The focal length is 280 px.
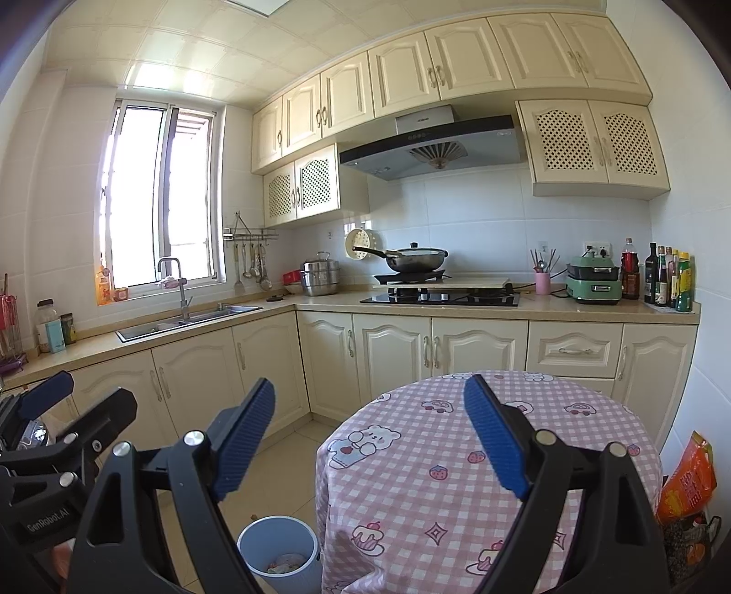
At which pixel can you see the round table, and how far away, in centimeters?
(457, 480), 32.2 centimeters

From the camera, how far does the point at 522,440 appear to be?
74mm

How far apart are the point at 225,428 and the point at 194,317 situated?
5.358ft

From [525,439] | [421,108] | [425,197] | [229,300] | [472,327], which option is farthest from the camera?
[229,300]

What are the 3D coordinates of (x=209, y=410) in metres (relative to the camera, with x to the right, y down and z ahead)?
(-0.762, 0.500, 1.127)

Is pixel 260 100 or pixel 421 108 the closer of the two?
pixel 421 108

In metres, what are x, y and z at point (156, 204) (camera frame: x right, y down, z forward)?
(-1.394, -0.665, 1.369)

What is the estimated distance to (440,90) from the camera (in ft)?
3.459

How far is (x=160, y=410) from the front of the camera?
2.986 ft

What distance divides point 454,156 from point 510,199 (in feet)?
1.318

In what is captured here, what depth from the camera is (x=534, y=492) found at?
53 mm

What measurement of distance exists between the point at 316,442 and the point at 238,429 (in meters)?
1.646

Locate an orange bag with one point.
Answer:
(688, 480)

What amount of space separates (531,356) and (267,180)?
211.2 cm

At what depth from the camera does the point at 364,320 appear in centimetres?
136.3

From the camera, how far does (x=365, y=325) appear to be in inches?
53.67

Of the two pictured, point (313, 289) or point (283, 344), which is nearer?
point (283, 344)

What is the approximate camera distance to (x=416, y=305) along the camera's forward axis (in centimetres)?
123.1

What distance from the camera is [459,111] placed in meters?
1.156
